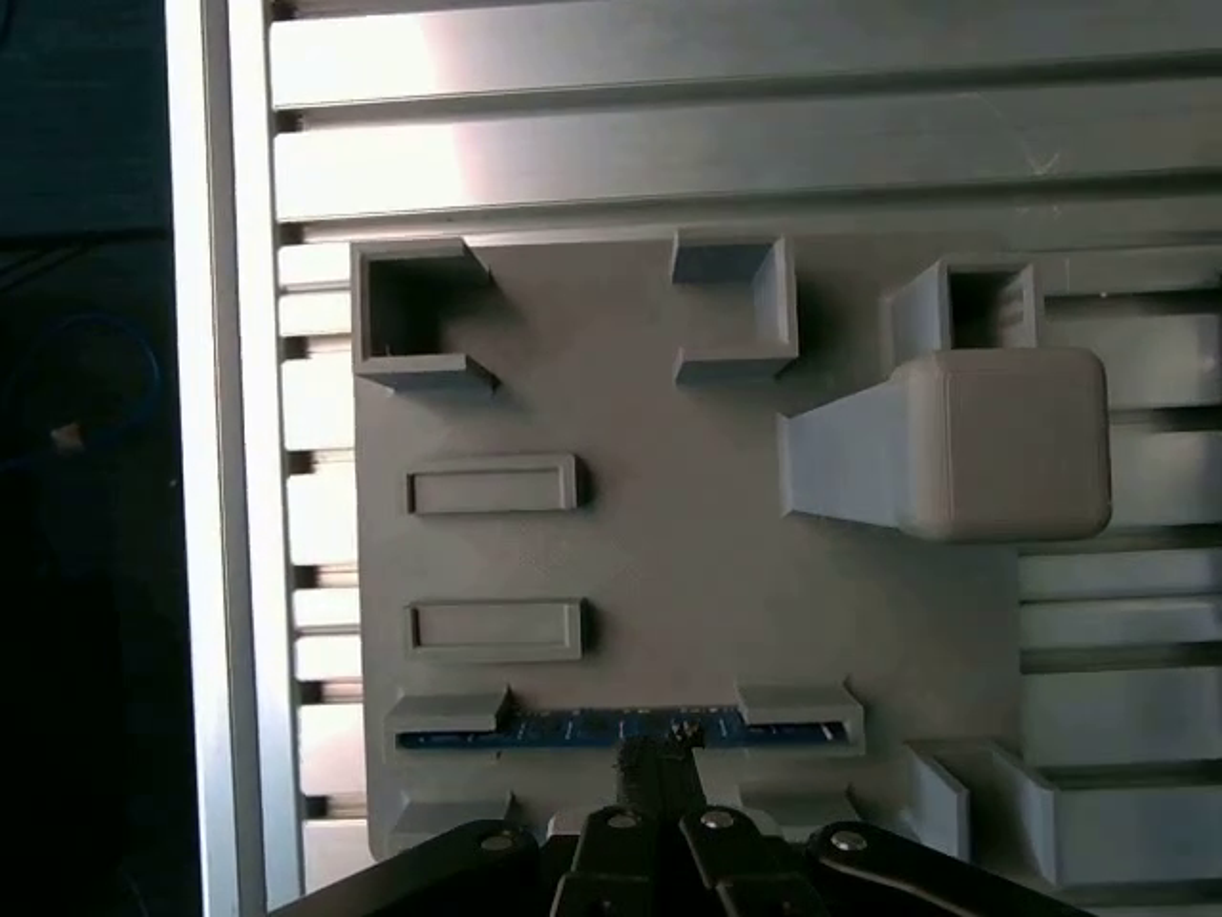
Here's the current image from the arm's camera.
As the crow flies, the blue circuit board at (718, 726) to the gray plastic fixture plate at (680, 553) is 0.056 m.
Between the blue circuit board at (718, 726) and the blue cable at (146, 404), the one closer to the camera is the blue circuit board.
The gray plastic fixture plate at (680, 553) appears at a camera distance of 0.249 m.
